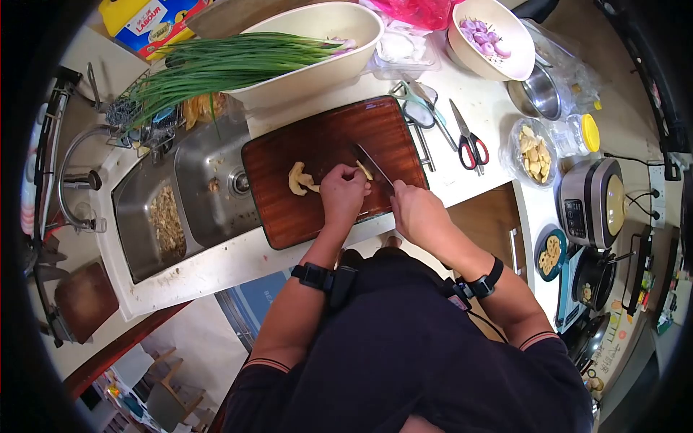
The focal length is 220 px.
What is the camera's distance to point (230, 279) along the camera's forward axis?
1.580ft

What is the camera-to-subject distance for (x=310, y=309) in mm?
308

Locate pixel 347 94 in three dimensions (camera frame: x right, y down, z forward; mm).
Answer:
(-27, -290, 459)

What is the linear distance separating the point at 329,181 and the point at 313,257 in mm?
135

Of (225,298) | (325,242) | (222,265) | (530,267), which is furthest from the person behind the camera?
(225,298)

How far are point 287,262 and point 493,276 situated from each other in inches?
16.47

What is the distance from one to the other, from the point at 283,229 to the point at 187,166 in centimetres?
40.3

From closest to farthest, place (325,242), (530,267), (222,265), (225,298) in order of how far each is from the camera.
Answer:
(325,242), (222,265), (530,267), (225,298)

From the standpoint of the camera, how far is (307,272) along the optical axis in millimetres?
333

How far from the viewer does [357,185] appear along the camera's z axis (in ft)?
1.277

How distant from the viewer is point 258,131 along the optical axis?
0.454m

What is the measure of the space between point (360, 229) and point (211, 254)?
385mm

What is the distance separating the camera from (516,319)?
0.260m

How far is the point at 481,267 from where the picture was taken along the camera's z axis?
0.296m

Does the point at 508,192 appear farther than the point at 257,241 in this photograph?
Yes

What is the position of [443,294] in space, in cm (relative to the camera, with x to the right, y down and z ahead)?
(13.6, 12.0, 33.0)

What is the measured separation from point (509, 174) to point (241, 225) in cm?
79.8

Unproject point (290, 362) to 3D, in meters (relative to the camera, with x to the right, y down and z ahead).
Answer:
(-0.094, 0.193, 0.246)

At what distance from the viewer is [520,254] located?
24.23 inches

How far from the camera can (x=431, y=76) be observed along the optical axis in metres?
0.465

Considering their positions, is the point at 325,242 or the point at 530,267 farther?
the point at 530,267

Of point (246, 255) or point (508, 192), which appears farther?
point (508, 192)

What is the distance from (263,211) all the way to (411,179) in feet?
1.066
